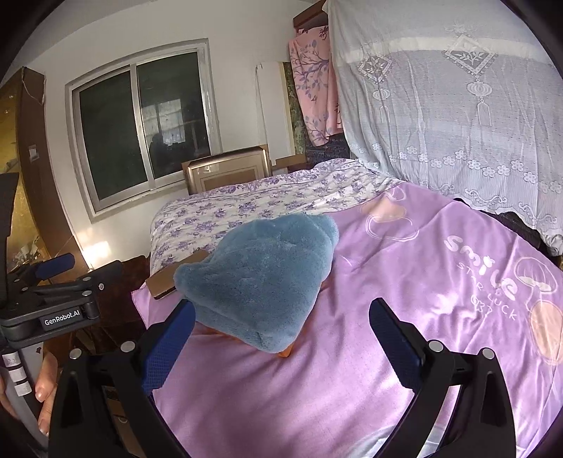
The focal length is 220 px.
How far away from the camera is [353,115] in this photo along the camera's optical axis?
0.930 m

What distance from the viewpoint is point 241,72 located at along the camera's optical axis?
1291mm

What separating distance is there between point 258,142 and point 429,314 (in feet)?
5.602

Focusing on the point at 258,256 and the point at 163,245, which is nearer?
the point at 258,256

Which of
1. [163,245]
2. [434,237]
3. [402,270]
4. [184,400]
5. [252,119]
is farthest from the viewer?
[252,119]

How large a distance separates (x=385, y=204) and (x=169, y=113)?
5.619 ft

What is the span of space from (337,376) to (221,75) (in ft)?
6.064

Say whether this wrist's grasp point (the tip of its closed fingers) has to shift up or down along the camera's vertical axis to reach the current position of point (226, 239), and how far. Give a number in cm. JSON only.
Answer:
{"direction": "up", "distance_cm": 3.8}

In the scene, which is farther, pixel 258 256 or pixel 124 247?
pixel 124 247

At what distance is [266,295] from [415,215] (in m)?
0.546

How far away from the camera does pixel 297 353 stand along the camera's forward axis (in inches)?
9.69

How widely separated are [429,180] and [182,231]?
0.927 metres

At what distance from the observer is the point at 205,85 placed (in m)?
1.301

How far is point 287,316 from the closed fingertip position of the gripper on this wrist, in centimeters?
8.8

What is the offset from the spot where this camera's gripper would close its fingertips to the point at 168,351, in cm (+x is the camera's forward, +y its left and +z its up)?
(-5.4, 5.1, -1.2)

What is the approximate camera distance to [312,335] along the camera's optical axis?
265 millimetres

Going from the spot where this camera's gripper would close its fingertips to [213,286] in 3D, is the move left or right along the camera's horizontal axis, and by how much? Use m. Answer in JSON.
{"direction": "left", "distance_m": 0.080}

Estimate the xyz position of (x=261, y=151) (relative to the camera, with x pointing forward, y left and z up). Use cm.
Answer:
(162.1, 17.7, 70.8)

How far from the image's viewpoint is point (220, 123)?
4.816 feet

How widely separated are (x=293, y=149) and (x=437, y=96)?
1.362 meters

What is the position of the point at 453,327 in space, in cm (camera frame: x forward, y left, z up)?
(23.1, -25.4, -13.1)

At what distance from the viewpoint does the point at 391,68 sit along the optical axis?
590mm

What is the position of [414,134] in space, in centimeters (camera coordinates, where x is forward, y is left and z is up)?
(67.0, -51.9, 41.9)

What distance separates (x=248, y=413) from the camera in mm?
180

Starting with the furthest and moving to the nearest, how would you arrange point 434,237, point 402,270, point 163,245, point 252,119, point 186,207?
point 252,119 > point 186,207 > point 163,245 > point 434,237 > point 402,270

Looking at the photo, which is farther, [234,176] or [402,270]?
[234,176]

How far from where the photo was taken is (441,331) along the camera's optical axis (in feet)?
0.764
